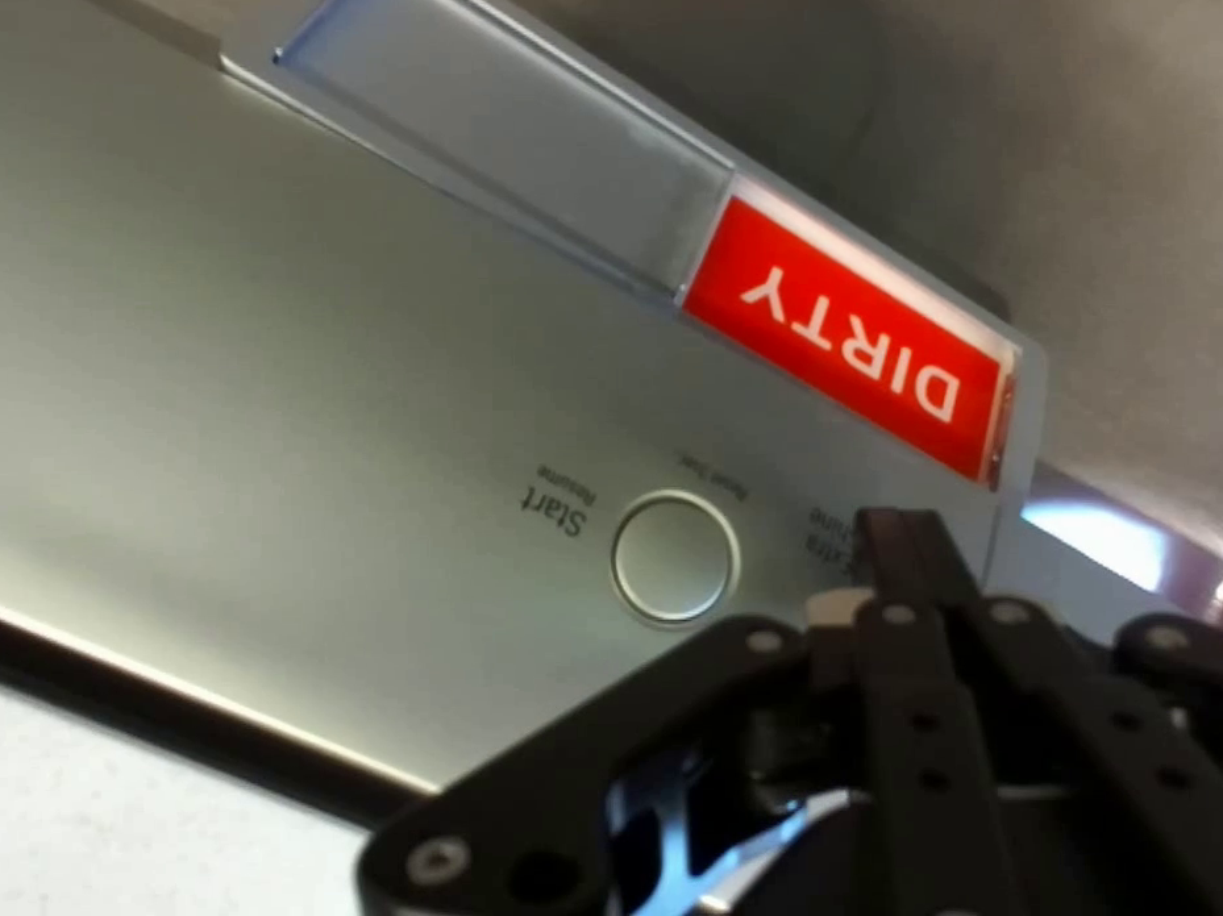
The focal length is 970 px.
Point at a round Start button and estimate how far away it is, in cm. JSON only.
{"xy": [674, 557], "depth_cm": 16.4}
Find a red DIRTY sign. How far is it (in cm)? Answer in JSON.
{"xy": [851, 337], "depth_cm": 20.9}
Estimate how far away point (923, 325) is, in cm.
22.1
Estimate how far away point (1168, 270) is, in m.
0.89
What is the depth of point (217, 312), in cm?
15.0
